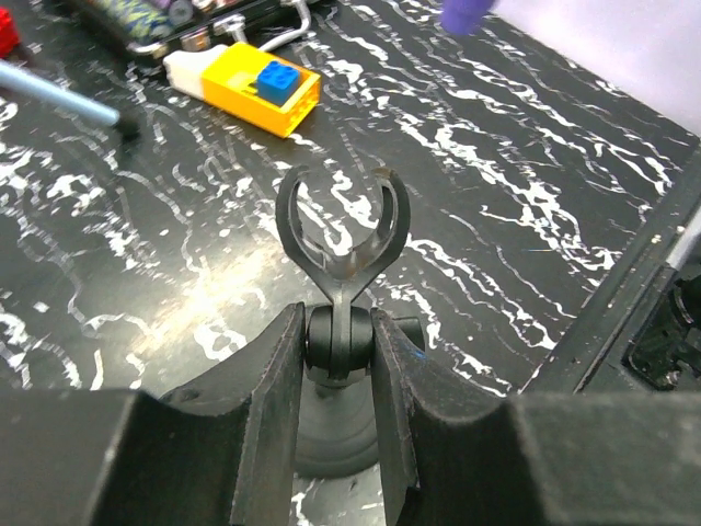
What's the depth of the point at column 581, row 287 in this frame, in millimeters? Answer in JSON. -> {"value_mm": 378}
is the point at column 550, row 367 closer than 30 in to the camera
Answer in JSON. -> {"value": true}
